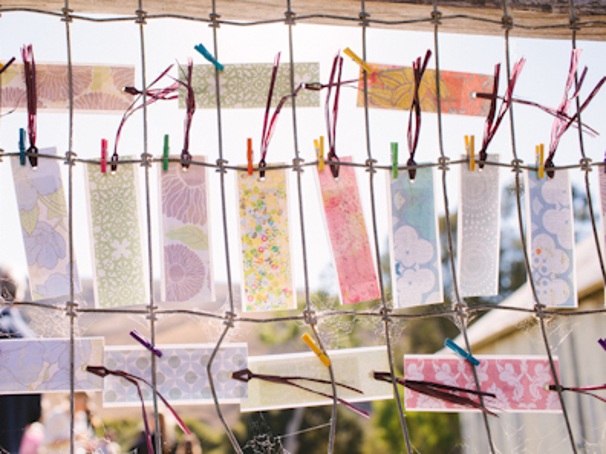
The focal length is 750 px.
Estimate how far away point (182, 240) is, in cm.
56.0
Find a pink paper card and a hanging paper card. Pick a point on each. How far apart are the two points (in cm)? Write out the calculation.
Pink paper card: pixel (493, 379), depth: about 56.2 cm
Hanging paper card: pixel (19, 366), depth: about 53.2 cm
Difference in the image plane: about 34.7 cm
Depth difference = 56.2 - 53.2 = 3.0 cm
Total distance = sqrt(difference in the image plane^2 + depth difference^2) = sqrt(34.7^2 + 3.0^2) = 34.8 cm
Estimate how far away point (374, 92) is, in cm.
59.0
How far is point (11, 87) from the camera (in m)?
0.565
